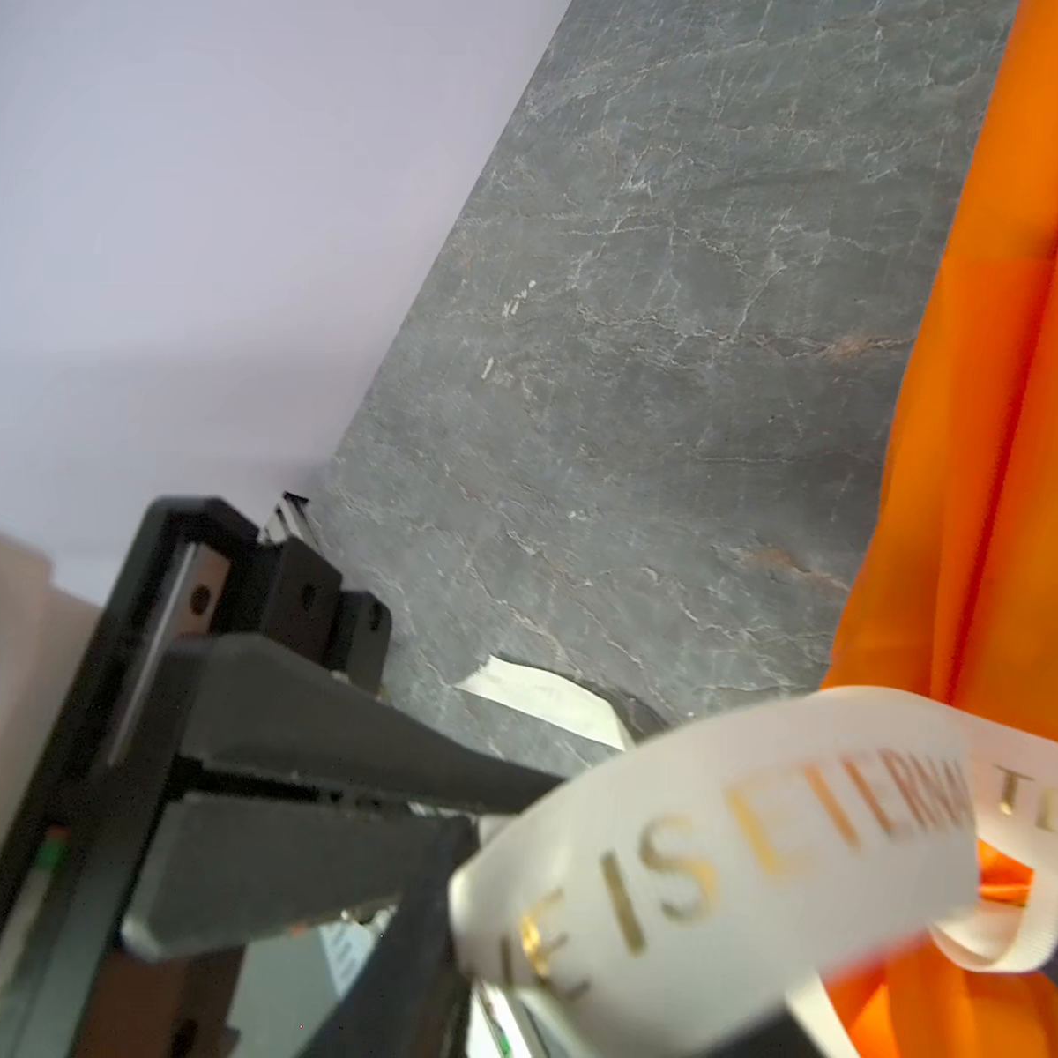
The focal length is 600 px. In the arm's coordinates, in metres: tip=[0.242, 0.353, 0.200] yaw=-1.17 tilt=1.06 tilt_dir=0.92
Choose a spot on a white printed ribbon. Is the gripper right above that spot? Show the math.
White printed ribbon: at (765, 846)
Spot straight below the gripper: (881, 803)
Error right in the picture: about 0.041 m, ignoring height (the point only appears left of the landing spot because of the viewpoint)
Error up in the picture: about 0.003 m
Picture right, in the arm's axes = (cos(yaw), sin(yaw)) = (cos(-1.17), sin(-1.17)) = (0.390, -0.921)
Picture up, in the arm's axes = (-sin(yaw), cos(yaw)) = (0.921, 0.390)
Move = error right * picture right + error up * picture up = 0.041 * (0.390, -0.921) + 0.003 * (0.921, 0.390) = (0.019, -0.037) m
Target = tip + move = (0.242, 0.353) + (0.019, -0.037) = (0.261, 0.316) m
Distance to move = sqrt(0.019^2 + (-0.037)^2) = 0.042 m
Lined up (within 0.02 m)? 0.042 >= 0.02, so no
